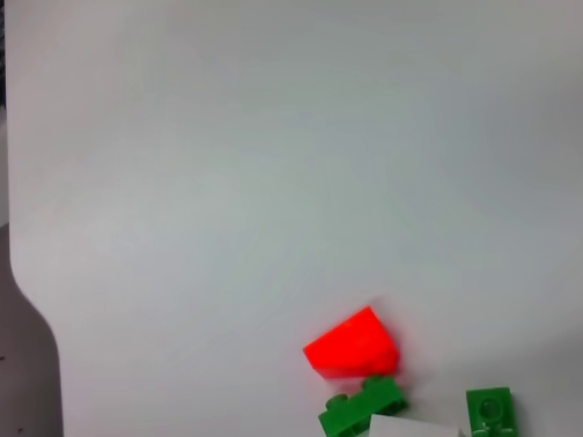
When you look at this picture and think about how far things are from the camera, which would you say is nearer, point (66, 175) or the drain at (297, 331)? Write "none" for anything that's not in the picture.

none

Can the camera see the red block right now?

Yes

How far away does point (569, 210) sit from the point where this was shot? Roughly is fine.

27 cm

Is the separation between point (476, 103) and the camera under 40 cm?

Yes

